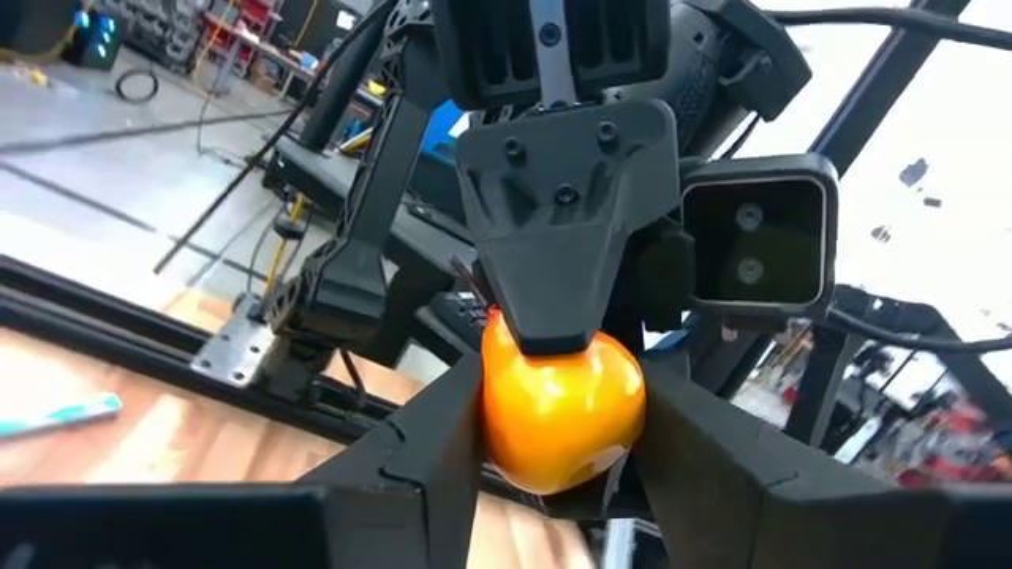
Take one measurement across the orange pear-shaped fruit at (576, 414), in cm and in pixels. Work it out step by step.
Physical size ~ 2.8 cm
Edge pixels: (483, 394), (640, 429)
Size in the image = sqrt((640 - 483)**2 + (429 - 394)**2) = 161 px
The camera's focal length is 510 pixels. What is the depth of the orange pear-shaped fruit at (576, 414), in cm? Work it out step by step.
Distance = focal length * physical size / size in the image = 510 * 2.8 / 161 = 8.9 cm
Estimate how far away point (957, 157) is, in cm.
335.5
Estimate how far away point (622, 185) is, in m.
0.12
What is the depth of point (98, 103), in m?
3.33
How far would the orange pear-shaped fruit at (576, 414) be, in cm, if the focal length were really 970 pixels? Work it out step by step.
Distance = focal length * physical size / size in the image = 970 * 2.8 / 161 = 16.9 cm
